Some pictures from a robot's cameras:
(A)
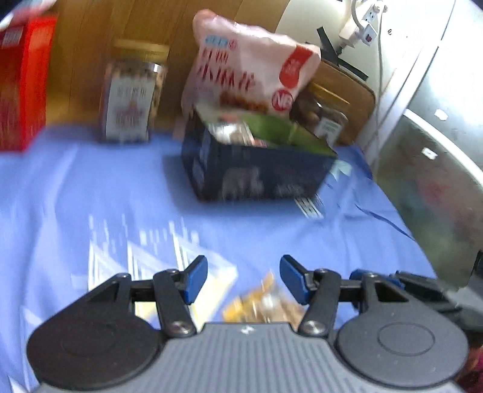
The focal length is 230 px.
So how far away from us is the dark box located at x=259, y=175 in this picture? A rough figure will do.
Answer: The dark box located at x=259, y=175 has a depth from the camera of 27 cm.
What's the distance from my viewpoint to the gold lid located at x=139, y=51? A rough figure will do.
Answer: The gold lid located at x=139, y=51 appears at a camera distance of 22 cm.
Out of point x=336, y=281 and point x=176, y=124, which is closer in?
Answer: Out of point x=336, y=281 and point x=176, y=124, closest to the camera is point x=336, y=281.
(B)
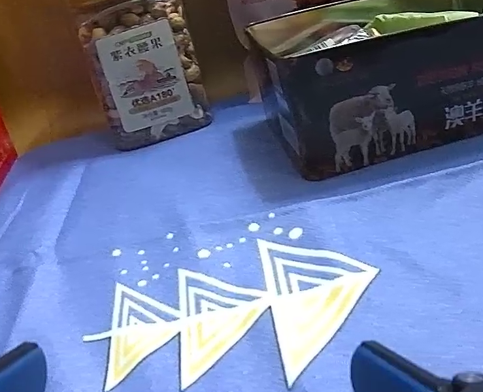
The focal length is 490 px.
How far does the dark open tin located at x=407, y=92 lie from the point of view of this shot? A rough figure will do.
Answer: The dark open tin located at x=407, y=92 appears at a camera distance of 29 cm.
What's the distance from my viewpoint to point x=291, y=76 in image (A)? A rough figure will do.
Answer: Point x=291, y=76 in image (A) sits 34 cm from the camera.
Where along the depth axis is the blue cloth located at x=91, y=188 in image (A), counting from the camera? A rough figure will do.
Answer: The blue cloth located at x=91, y=188 in image (A) lies at roughly 20 cm from the camera.
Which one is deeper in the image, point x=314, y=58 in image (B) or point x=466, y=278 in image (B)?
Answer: Seen from the camera, of point x=466, y=278 in image (B) and point x=314, y=58 in image (B) the further one is point x=314, y=58 in image (B).
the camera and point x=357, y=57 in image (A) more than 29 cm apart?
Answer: yes
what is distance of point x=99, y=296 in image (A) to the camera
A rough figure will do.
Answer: The range from the camera to point x=99, y=296 in image (A) is 7 cm.
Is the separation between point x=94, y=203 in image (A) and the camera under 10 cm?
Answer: no
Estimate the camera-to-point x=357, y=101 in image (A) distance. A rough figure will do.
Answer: The camera is separated from point x=357, y=101 in image (A) by 49 cm.
